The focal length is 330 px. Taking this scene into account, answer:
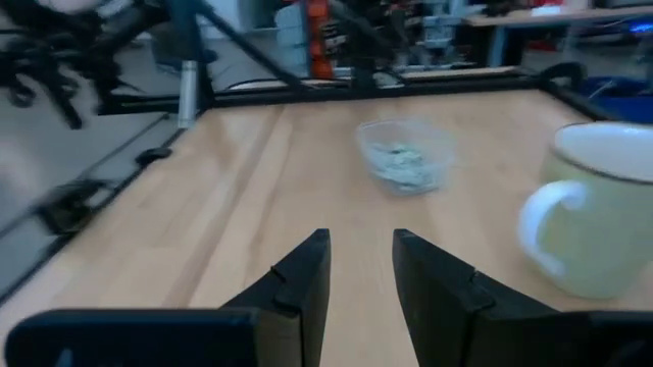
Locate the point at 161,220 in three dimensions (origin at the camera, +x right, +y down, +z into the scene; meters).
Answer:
(-0.203, 0.043, 0.401)

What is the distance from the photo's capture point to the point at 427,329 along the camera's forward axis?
0.256ft

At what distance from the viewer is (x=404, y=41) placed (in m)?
0.498

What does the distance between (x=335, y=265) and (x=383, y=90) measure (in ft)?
1.620

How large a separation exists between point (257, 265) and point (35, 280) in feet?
0.751

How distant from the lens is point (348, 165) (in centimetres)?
47.7

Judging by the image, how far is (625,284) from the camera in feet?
0.820

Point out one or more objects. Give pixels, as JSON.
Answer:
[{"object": "bin", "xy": [406, 163]}]

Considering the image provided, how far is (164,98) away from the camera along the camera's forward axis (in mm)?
767

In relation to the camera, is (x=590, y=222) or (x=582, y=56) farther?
(x=582, y=56)

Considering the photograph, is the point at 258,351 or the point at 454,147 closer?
the point at 258,351

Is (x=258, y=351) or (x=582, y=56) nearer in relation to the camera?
(x=258, y=351)

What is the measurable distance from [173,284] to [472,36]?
100.26 inches

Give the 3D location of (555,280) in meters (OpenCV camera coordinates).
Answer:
(0.190, 0.080, 0.273)

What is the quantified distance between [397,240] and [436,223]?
274mm

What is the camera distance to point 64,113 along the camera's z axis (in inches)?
23.22

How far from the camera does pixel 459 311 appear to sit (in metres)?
0.062

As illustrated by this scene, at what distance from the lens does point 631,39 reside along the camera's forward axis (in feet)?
10.158
